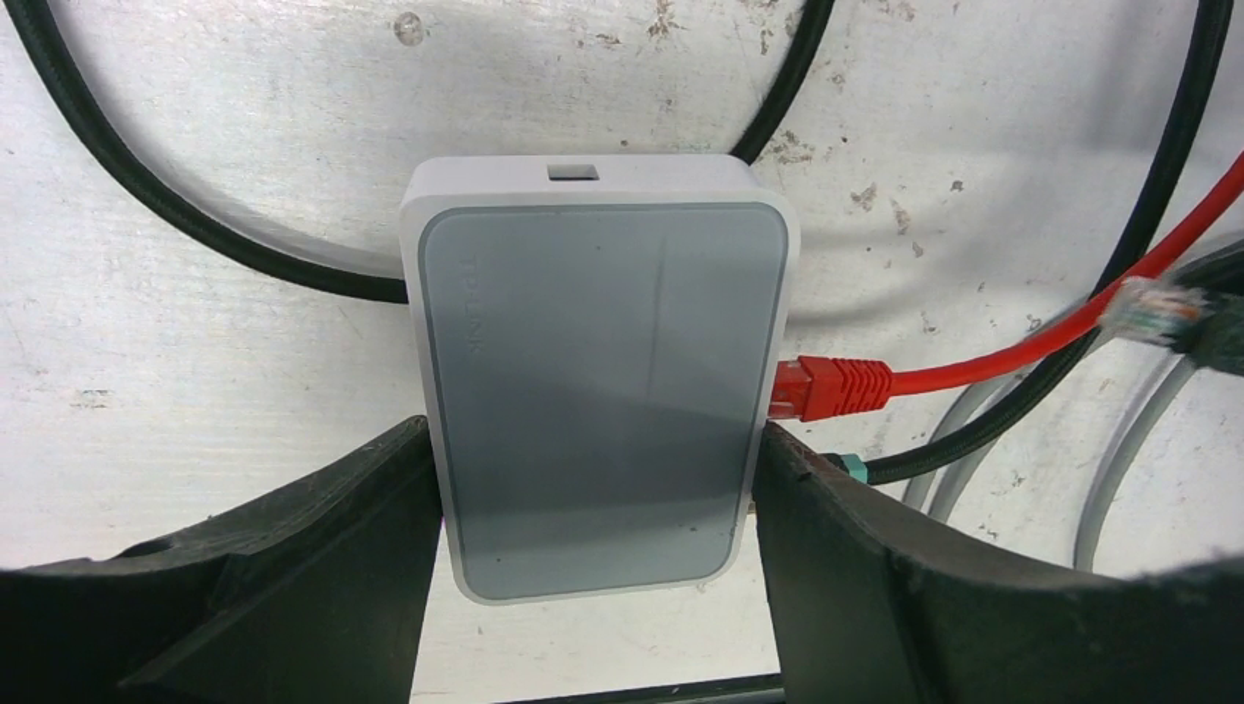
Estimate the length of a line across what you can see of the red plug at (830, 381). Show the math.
True span: about 1.4 cm
Opposite edges: (829, 417), (832, 358)
Span in pixels = sqrt((832 - 829)^2 + (417 - 358)^2) = 59 px
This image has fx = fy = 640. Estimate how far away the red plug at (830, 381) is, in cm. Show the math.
Depth = focal length * true span / span in pixels = 640 * 1.4 / 59 = 15.2 cm
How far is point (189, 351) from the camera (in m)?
0.167
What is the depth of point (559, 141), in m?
0.167
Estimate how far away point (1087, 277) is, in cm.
23.1
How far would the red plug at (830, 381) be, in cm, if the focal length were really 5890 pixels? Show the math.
Depth = focal length * true span / span in pixels = 5890 * 1.4 / 59 = 139.8 cm
